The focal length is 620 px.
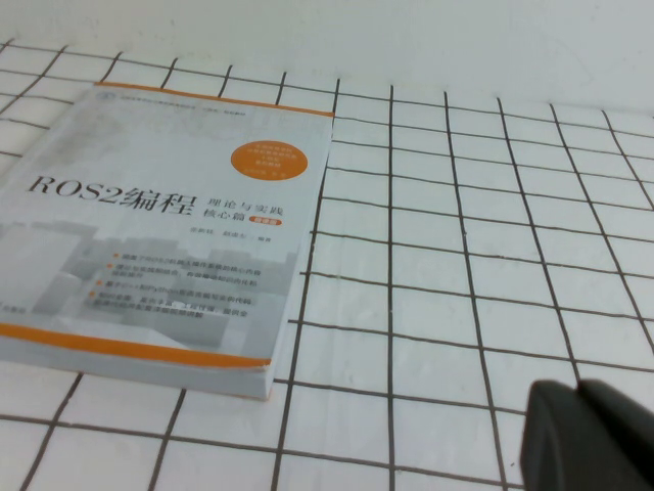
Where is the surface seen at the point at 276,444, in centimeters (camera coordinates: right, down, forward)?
(-2.2, 8.3, 27.6)

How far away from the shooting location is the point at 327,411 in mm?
293

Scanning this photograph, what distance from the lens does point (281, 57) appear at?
1.844ft

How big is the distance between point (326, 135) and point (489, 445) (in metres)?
0.259

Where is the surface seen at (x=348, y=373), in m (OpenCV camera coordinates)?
(0.012, 0.058, 0.312)

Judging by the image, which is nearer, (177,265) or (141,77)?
(177,265)

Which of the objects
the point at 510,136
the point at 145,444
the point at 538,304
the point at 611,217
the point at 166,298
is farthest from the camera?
the point at 510,136

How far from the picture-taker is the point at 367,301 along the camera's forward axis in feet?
1.160

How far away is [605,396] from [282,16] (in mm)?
498

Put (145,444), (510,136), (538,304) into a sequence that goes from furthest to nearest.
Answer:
(510,136)
(538,304)
(145,444)

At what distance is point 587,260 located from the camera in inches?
16.04

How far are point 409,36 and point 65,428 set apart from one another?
1.393 feet

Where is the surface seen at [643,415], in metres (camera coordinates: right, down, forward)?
(0.050, 0.025, 0.099)

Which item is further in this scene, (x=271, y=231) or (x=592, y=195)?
(x=592, y=195)

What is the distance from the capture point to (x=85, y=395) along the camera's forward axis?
28.4cm

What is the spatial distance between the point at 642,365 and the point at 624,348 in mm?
13

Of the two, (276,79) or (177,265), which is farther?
(276,79)

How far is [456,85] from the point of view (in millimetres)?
572

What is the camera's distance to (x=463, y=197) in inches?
17.58

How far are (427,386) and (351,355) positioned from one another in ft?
0.136

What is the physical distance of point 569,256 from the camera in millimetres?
409

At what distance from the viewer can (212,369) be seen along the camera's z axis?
0.285 meters

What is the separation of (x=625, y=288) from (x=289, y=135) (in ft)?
0.813
